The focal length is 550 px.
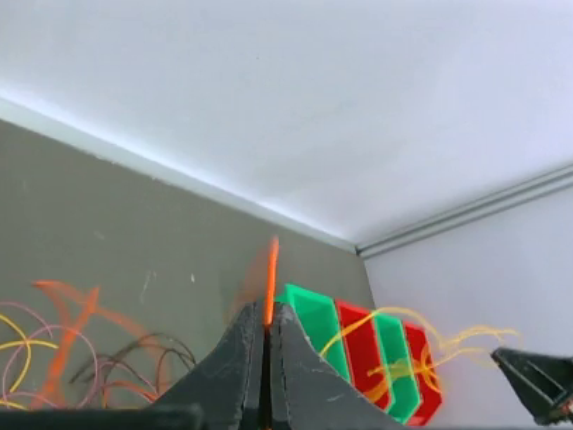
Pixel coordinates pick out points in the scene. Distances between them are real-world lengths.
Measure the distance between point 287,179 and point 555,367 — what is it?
42.3 centimetres

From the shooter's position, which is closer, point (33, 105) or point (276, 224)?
point (33, 105)

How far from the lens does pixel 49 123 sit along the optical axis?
550 mm

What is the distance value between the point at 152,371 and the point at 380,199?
1.817 feet

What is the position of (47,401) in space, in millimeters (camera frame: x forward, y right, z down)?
(424, -192, 149)

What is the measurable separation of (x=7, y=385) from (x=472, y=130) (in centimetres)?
66.3

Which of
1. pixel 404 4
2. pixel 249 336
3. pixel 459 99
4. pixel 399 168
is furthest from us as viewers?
pixel 399 168

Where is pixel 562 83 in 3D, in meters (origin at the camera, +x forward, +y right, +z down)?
(0.722, 0.351, -0.166)

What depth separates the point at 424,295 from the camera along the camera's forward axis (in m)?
1.10

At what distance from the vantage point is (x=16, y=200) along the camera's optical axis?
1.552ft

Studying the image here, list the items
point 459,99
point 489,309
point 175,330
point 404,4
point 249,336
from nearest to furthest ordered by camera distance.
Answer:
point 249,336 < point 404,4 < point 175,330 < point 459,99 < point 489,309

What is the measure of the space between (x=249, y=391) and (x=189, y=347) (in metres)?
0.53

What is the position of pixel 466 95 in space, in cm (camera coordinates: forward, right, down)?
(70.4, 22.4, -14.8)

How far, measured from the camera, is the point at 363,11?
526mm

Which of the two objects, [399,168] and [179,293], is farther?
[399,168]

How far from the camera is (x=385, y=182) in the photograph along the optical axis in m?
0.90

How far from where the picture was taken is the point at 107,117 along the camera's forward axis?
0.59 metres

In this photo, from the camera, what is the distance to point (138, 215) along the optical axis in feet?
1.97

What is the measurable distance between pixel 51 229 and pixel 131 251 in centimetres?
9.7

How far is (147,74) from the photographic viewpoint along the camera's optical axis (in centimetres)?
54.0

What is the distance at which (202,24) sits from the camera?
0.50 metres

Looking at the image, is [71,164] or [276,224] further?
[276,224]

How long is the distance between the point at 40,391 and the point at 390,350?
24.91 inches
